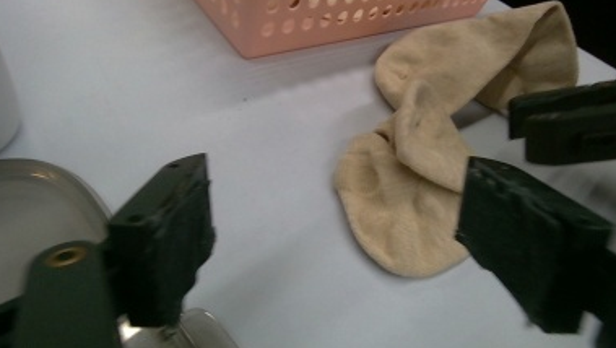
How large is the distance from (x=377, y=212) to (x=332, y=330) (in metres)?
0.060

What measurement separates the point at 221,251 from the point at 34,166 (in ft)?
0.280

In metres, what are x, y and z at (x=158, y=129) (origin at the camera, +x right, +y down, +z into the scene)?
(-0.076, -0.023, 0.176)

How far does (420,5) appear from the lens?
285 mm

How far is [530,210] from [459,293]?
0.344 feet

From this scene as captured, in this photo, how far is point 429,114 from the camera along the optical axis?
203 mm

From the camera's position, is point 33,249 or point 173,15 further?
point 173,15

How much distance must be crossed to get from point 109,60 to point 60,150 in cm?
6.7

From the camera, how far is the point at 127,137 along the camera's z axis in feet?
0.553

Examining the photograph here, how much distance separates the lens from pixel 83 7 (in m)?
0.219

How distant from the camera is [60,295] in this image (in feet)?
0.178

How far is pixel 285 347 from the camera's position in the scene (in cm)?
13.0

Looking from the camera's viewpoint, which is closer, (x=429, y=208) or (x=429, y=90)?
(x=429, y=208)

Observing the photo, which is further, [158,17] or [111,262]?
[158,17]

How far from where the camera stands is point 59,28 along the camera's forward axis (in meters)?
0.202

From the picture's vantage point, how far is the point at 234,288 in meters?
0.139

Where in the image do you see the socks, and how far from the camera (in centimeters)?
(412,197), 17.7 centimeters

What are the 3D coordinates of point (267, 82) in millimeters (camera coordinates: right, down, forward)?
(-25, -57, 219)
